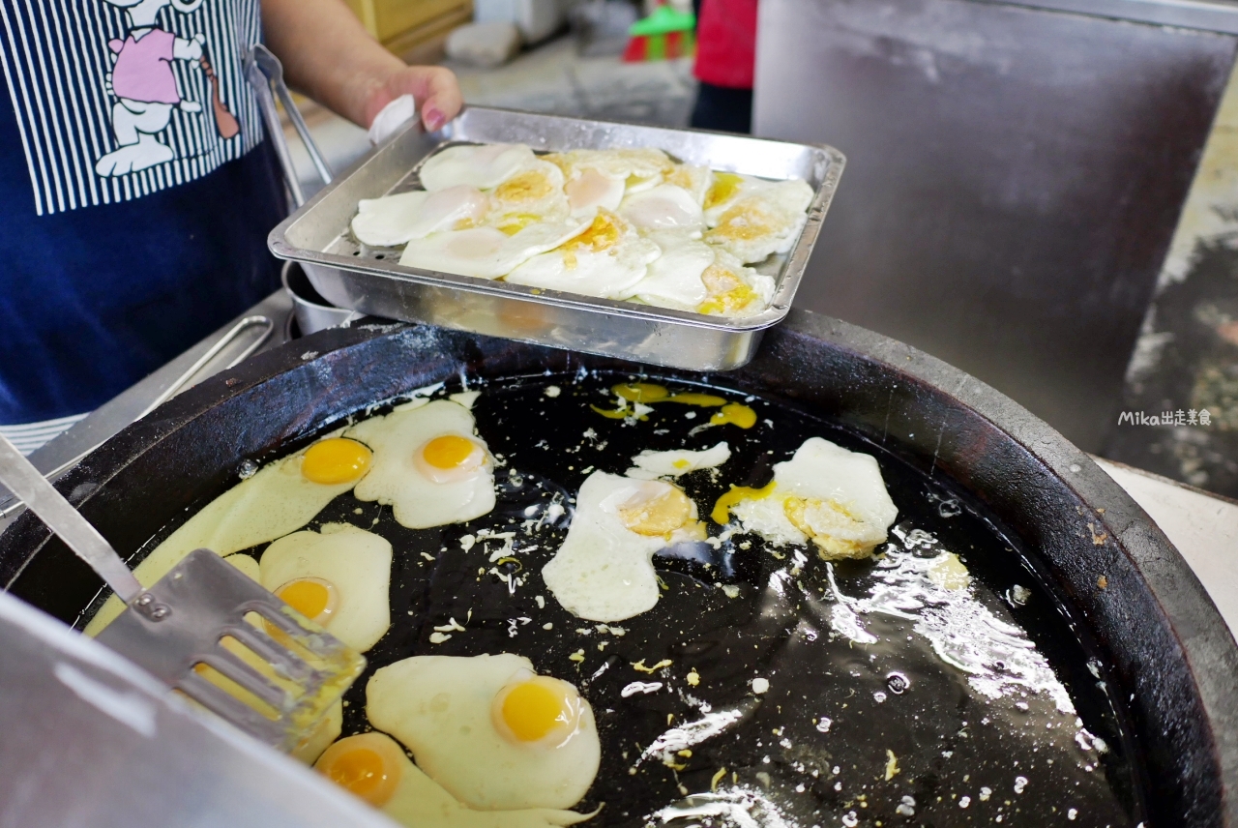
[INFO] the fried egg seen at column 256, row 510 depth estimate (centimetres): 62.4
[INFO] distance camera to the point at column 331, row 568 (centimetres): 59.2
[INFO] the stainless steel tray seen at column 531, row 305 / the metal tongs seen at column 263, row 84 distance (centimetres): 28.3
